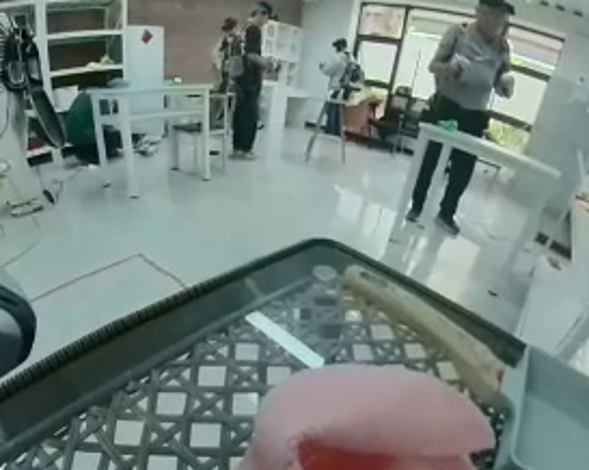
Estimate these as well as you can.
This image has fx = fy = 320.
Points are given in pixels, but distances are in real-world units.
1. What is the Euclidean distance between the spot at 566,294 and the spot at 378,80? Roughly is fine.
Roughly 4771 mm.
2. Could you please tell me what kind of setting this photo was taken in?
A bright indoor workroom
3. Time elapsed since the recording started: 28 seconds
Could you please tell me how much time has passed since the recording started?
28 seconds
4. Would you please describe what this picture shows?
A dark lattice-patterned tabletop with a pink and red object at its near edge is in the foreground, while several people stand among white tables and shelves in a bright room with large windows.
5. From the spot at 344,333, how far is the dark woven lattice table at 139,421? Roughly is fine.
Looks like 217 mm.
